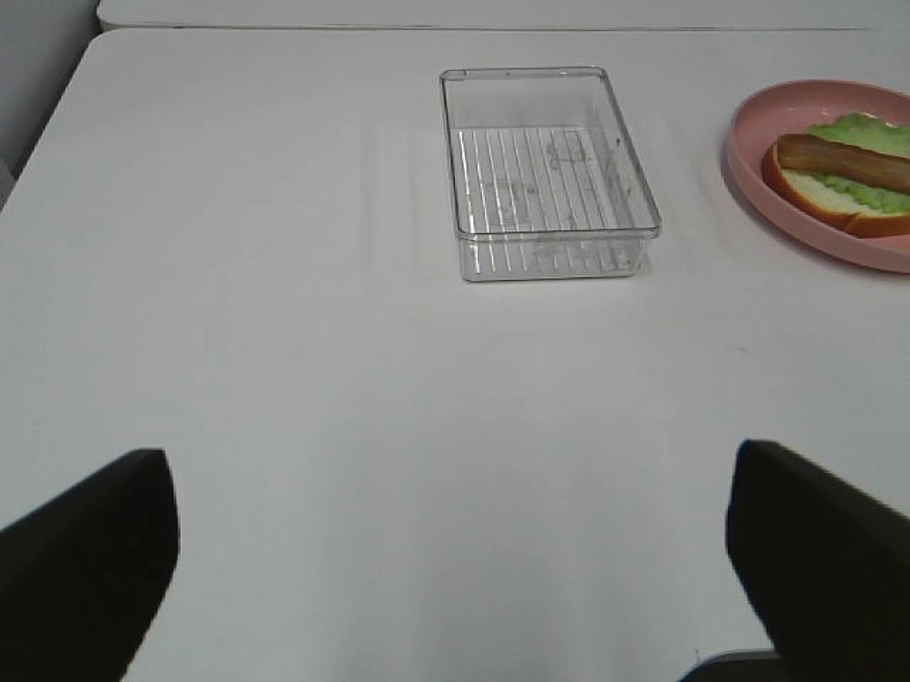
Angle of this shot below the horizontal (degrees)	53 degrees
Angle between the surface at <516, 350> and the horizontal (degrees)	0 degrees
